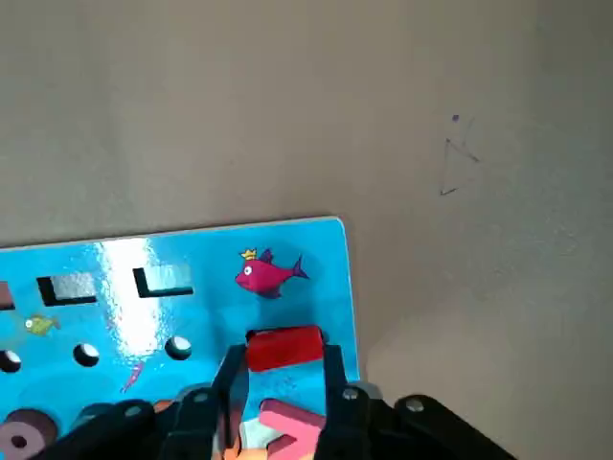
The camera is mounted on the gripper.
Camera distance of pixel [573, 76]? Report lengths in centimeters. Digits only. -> 13.7
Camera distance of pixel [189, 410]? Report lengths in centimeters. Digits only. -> 10.2
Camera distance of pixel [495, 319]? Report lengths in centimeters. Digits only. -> 16.1
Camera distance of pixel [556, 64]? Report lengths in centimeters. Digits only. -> 13.7
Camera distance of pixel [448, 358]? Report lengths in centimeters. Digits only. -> 16.7
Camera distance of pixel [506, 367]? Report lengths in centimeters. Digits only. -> 16.7
